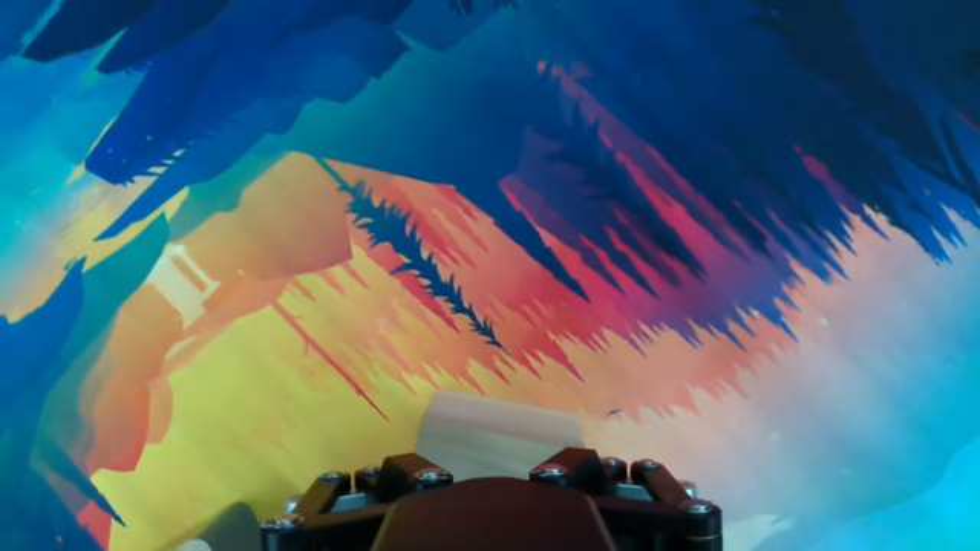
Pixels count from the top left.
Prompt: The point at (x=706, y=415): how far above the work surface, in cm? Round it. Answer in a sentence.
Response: Its height is 0 cm.

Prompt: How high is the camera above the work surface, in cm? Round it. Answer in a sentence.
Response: The camera is at 30 cm.

